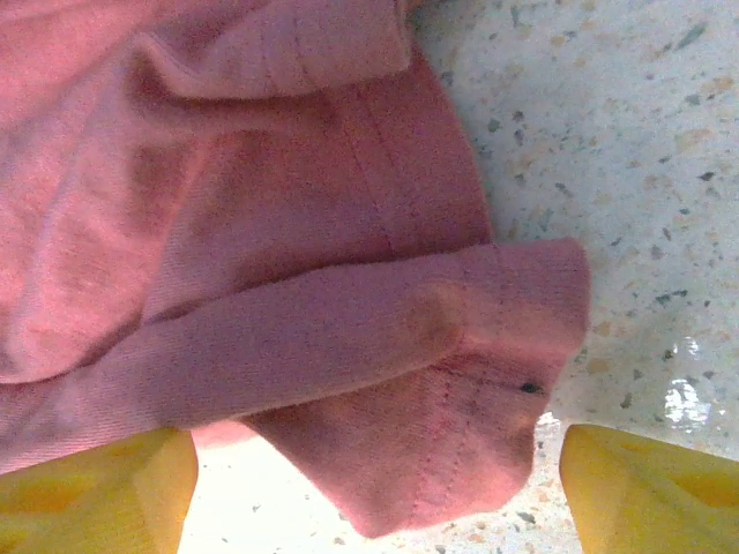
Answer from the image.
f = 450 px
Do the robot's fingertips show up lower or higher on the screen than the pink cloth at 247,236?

lower

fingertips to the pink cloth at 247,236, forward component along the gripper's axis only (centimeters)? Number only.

1.9

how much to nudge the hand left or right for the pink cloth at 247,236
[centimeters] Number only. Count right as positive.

-2.7

